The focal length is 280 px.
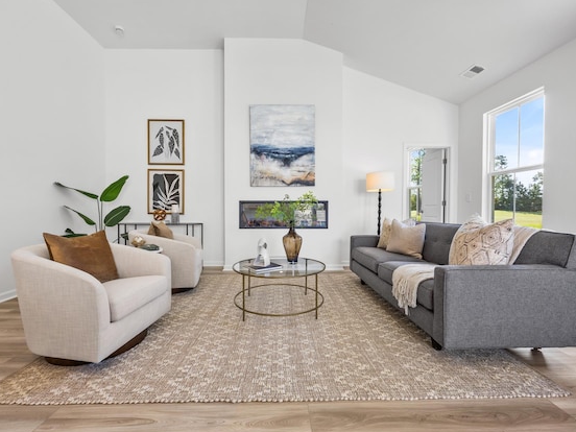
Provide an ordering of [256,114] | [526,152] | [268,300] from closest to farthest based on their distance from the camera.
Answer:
1. [268,300]
2. [526,152]
3. [256,114]

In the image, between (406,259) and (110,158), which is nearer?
(406,259)

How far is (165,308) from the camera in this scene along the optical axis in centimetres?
220

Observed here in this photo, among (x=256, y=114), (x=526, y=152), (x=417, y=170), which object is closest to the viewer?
(x=526, y=152)

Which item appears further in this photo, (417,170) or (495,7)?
(417,170)

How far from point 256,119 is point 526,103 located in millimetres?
3546

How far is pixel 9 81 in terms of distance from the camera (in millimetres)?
2910

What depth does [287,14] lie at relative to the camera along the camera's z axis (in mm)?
3877

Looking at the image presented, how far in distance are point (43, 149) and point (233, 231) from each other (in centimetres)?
254

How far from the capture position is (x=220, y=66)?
4642mm

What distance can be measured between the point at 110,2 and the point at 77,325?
4142 millimetres

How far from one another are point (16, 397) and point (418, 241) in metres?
3.42

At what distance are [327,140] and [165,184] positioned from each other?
271cm

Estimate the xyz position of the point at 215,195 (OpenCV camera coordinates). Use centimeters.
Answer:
(-120, -34, 468)

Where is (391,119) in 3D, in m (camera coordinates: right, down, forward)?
(1.75, -1.63, 4.84)

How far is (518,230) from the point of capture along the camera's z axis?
7.01ft

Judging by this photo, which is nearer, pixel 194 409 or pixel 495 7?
pixel 194 409

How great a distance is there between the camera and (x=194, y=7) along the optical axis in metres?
3.75

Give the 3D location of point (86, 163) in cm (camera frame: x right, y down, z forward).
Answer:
(-297, -77, 412)

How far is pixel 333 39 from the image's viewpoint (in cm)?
415

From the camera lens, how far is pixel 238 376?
1599 mm

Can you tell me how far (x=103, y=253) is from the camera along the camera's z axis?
2123 mm

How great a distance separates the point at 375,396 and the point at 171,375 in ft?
3.66
